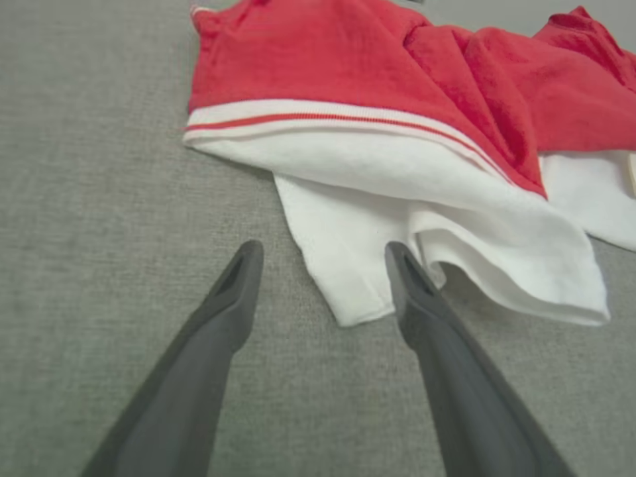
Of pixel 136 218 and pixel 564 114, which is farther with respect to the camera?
pixel 564 114

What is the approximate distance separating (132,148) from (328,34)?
106 millimetres

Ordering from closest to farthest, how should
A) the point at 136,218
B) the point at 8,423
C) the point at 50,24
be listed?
the point at 8,423
the point at 136,218
the point at 50,24

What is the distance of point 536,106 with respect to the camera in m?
0.183

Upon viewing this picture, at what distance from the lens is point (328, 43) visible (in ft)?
0.507

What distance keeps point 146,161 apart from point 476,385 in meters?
0.137

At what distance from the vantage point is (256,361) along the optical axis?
0.108m

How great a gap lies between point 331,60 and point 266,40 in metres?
0.034

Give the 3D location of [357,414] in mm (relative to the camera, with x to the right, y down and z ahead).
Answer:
(13, 57, 105)

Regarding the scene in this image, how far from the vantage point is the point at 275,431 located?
100 millimetres

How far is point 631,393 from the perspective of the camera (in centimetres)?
12.6

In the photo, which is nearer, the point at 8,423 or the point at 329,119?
the point at 8,423

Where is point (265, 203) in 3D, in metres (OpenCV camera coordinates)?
(-0.022, -0.014, 0.135)

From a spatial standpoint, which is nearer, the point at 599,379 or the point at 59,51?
the point at 599,379

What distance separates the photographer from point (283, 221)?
0.434 ft

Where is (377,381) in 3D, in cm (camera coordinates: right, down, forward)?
(2.1, 4.9, 11.1)

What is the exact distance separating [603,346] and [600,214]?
0.078m

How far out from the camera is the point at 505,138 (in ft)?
0.492

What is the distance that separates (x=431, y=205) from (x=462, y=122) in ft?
0.131

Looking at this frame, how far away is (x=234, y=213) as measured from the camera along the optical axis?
129 mm

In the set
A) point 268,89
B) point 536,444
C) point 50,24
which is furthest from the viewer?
point 50,24

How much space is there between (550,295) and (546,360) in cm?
4.7

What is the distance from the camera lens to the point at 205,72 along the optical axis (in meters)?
0.152
